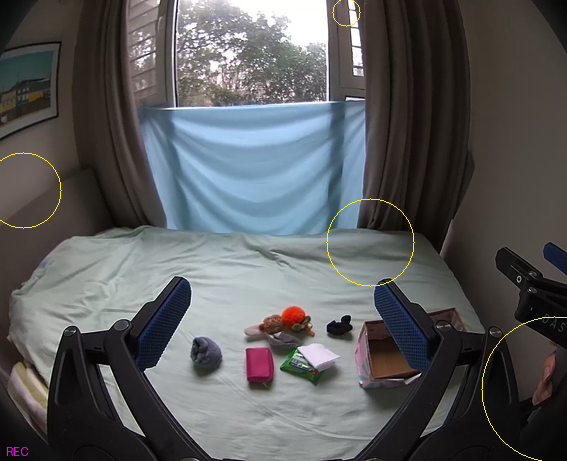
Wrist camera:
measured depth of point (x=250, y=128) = 1.038 m
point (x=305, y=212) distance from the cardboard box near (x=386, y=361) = 0.910 m
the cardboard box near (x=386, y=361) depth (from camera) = 0.467 m
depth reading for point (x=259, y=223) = 1.286 m
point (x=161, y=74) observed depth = 0.892 m
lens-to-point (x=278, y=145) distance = 1.074 m
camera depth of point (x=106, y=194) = 1.018 m
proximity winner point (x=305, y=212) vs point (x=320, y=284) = Point (x=320, y=284)
